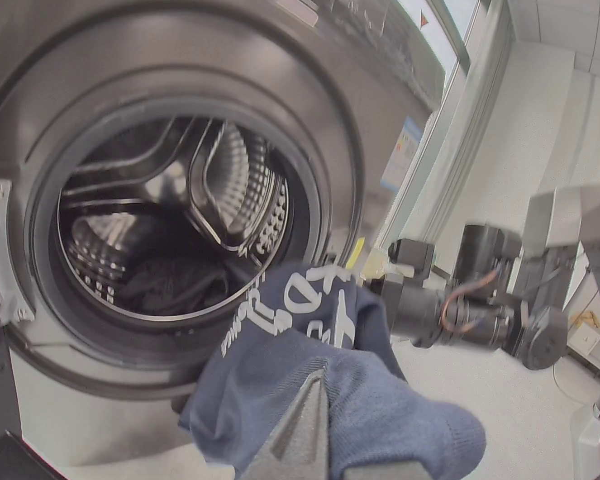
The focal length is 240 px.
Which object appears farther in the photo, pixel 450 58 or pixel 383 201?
pixel 450 58

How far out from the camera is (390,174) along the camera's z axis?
33.3 centimetres

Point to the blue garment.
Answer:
(329,354)

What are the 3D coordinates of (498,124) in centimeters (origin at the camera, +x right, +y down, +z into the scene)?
(183.9, -113.2, 161.9)

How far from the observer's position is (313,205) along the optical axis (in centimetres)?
28.1

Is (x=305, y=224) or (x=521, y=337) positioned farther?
(x=305, y=224)

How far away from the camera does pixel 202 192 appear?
479mm

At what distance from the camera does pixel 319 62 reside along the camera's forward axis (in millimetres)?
193

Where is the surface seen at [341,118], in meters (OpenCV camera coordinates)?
(0.043, -0.135, 0.241)

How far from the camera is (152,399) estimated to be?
0.877 ft

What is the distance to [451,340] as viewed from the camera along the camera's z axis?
0.160 m

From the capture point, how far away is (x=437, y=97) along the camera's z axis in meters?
0.296

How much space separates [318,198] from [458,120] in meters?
1.912

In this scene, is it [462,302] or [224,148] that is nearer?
[462,302]

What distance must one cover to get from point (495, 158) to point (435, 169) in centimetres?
77.0

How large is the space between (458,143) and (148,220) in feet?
6.480

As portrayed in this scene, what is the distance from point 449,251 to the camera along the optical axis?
6.814 ft

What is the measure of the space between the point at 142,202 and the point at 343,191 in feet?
1.253
